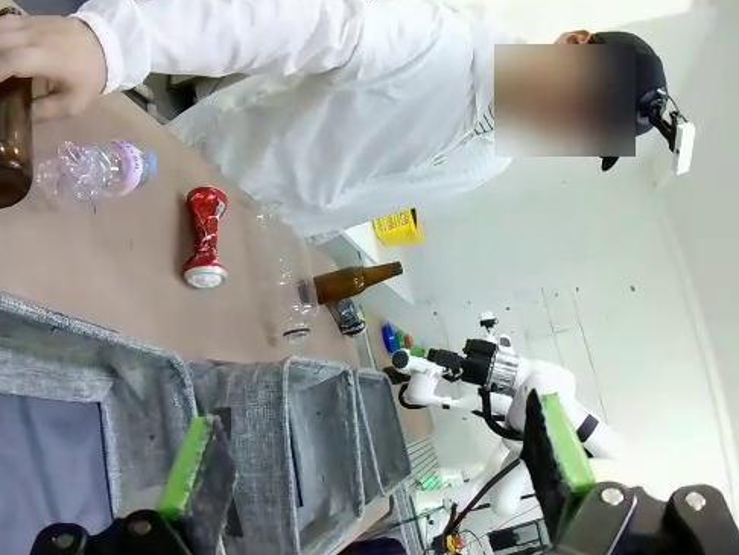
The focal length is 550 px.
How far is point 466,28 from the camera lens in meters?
0.77

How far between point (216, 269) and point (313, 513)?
1.227 ft

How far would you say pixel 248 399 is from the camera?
19.99 inches

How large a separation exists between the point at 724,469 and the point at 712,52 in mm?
2513

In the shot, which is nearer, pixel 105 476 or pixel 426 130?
pixel 105 476

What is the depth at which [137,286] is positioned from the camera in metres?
0.52

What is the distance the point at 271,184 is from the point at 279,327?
0.26 meters

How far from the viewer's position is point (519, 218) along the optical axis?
360.2cm

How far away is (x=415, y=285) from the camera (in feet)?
12.42

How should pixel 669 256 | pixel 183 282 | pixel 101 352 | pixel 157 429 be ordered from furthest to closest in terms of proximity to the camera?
pixel 669 256, pixel 183 282, pixel 157 429, pixel 101 352

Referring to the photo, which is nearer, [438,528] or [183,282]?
[183,282]

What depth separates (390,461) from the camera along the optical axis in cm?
110.5

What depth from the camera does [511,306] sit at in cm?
353.6

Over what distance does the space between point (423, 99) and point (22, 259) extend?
2.052ft

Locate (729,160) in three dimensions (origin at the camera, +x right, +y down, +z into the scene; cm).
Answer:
(178.8, -57.2, 229.1)

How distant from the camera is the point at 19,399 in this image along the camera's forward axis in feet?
1.05

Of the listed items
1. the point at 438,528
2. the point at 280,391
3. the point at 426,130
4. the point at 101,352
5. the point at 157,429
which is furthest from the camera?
the point at 438,528

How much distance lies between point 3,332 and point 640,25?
253.1cm

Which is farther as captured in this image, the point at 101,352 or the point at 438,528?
the point at 438,528

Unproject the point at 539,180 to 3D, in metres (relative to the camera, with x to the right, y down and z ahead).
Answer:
(1.154, -0.658, 3.594)

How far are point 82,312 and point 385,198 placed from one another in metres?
0.65

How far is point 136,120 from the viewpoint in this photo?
58.8 centimetres

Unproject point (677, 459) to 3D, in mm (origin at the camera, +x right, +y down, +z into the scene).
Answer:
(1970, 1164, 3014)
